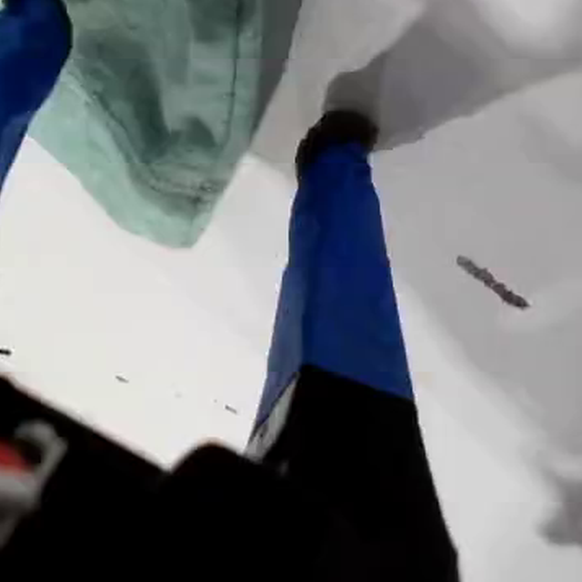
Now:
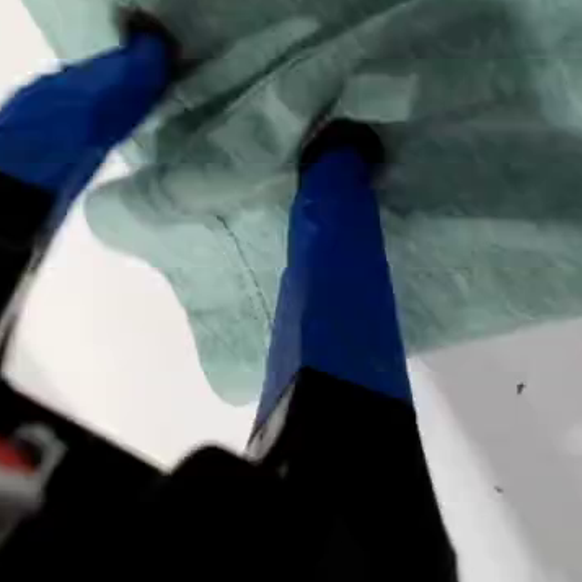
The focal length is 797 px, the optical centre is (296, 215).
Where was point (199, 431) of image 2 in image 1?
[32, 320]
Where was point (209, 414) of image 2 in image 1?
[25, 296]
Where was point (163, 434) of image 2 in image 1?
[15, 342]
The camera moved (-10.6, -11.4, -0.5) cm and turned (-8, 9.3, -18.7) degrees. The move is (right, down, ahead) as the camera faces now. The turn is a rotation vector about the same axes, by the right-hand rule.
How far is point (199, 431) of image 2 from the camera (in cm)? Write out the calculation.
Same point in image 1: (32, 320)
Lens distortion: small
Without the rotation = (32, 320) rotated by (8, -9.3, 18.7) degrees = (-122, 95)
Parallax in y = 95 − 431 = -336 px
Pixels from centre = 95 − 215 = -120 px
Depth = (focal length × move down − pixels from centre × move ahead) / parallax = (797 × (-11.4) − (-120) × (-0.5)) / (-336) = (-9085.8 − 60) / (-336) = -9145.8 / (-336) = 27.2 cm
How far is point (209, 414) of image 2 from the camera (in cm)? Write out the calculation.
Same point in image 1: (25, 296)
Lens distortion: small
Without the rotation = (25, 296) rotated by (8, -9.3, 18.7) degrees = (-123, 68)
Parallax in y = 68 − 414 = -346 px
Pixels from centre = 68 − 215 = -147 px
Depth = (focal length × move down − pixels from centre × move ahead) / parallax = (797 × (-11.4) − (-147) × (-0.5)) / (-346) = (-9085.8 − 73.5) / (-346) = -9159.3 / (-346) = 26.5 cm
